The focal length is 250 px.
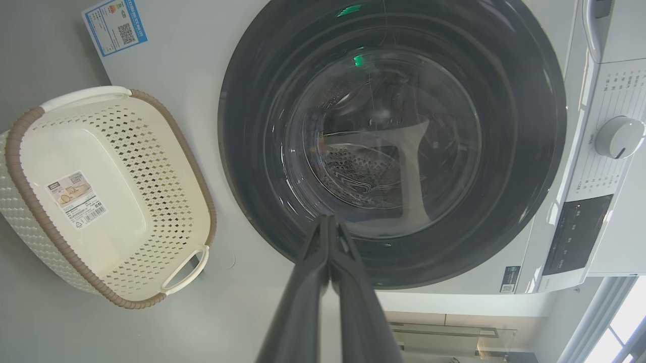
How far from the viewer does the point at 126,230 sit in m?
0.425

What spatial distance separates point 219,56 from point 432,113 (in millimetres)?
311

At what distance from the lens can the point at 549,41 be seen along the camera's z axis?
0.810 ft

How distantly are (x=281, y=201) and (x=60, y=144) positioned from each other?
335 mm

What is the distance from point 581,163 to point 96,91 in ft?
1.967

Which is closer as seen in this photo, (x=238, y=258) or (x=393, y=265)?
(x=393, y=265)

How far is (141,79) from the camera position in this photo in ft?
1.261

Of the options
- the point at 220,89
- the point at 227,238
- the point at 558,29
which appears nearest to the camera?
the point at 558,29

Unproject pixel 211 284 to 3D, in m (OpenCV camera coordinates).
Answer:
(-0.292, 0.279, 0.642)

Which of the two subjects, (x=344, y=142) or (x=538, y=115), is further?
(x=344, y=142)

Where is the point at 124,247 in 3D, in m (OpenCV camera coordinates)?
(-0.344, 0.120, 0.417)

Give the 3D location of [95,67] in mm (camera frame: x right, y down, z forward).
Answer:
(-385, -188, 396)

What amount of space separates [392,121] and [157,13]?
0.373 meters

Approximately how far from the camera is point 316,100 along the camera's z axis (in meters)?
0.369

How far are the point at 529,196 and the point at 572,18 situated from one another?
0.682 ft

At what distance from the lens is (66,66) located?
35.9 centimetres

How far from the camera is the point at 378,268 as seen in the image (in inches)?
16.01

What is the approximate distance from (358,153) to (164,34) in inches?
13.28

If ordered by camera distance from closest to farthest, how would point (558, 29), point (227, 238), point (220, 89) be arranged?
point (558, 29) → point (220, 89) → point (227, 238)

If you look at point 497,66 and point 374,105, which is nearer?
point 497,66

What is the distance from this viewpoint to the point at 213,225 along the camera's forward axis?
0.455m

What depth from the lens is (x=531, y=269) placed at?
0.384 metres

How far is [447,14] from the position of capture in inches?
10.45
